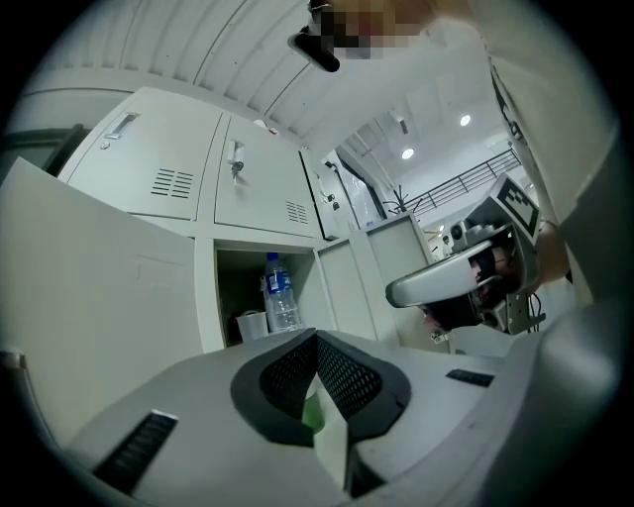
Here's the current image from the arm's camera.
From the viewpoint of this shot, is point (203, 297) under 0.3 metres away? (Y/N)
Y
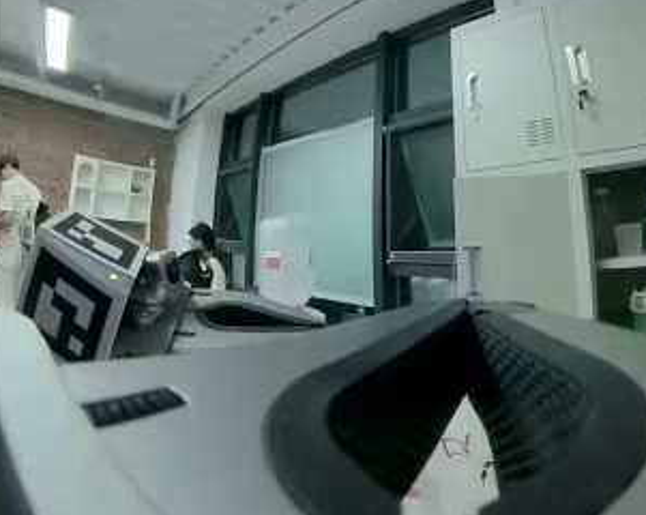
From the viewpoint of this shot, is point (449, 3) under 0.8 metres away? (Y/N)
N
